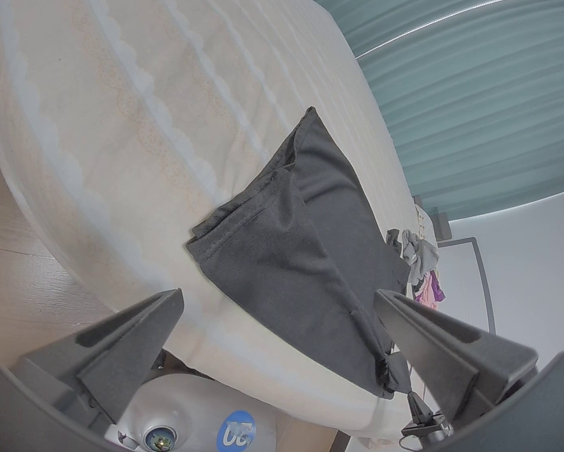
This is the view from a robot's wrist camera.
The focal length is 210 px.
the depth at the spot at pixel 284,211? Answer in meters.
=> 0.202
Which one is farther, camera-wise: the spot at pixel 168,82 or the spot at pixel 332,67?
=> spot at pixel 332,67
How much further from the lens than the spot at pixel 196,217 is the spot at pixel 350,373? Answer in meters.
=> 0.137
what is distance of the spot at pixel 223,274 to the camera
Answer in meters.
=> 0.154
What's the camera's distance to the spot at pixel 322,16? Answer in meters.
=> 0.672
Estimate, in the real 3D scene, the distance from the spot at pixel 223,274 to the spot at pixel 350,373. Answer in meters.
=> 0.276
